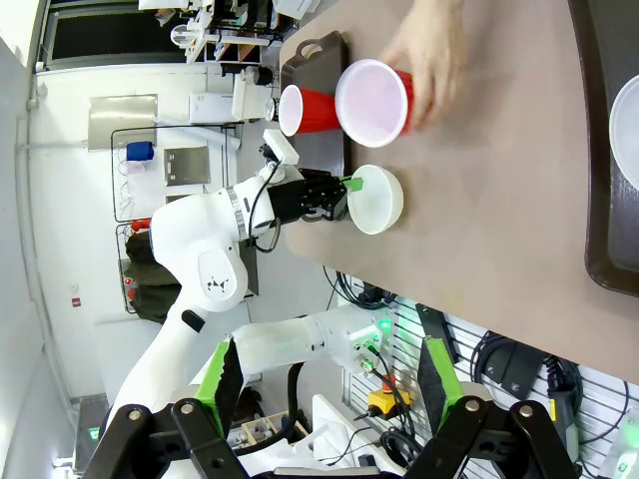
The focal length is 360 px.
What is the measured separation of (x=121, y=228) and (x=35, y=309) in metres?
1.479

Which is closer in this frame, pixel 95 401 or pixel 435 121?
pixel 435 121

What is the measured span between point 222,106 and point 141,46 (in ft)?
4.492

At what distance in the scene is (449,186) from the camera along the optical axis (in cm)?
49.2

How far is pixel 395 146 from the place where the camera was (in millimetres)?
575

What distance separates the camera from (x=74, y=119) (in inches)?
126.04

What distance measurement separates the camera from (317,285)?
2.613 m

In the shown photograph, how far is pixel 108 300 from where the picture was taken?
3.704m

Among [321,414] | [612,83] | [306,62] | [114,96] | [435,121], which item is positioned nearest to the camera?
[612,83]

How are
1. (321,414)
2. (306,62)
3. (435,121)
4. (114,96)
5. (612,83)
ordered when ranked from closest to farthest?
(612,83) < (435,121) < (306,62) < (321,414) < (114,96)

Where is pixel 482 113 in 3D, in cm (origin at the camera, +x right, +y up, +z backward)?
(20.7, 17.5, -42.1)

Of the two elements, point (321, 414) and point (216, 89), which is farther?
point (216, 89)

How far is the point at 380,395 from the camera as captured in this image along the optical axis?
2.727ft

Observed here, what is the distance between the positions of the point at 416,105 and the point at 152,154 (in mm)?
3751

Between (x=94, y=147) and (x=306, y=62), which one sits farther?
(x=94, y=147)

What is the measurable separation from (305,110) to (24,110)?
4.211 m

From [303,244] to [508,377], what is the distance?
22.72 inches

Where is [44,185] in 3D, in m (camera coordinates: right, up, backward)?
(-3.155, 0.704, -3.185)

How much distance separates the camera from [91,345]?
144.94 inches

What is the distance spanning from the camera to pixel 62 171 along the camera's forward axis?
10.668ft

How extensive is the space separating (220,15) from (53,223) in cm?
287.4

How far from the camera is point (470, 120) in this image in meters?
0.441

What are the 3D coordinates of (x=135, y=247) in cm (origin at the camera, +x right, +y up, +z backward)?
(-191.9, -0.4, -334.5)
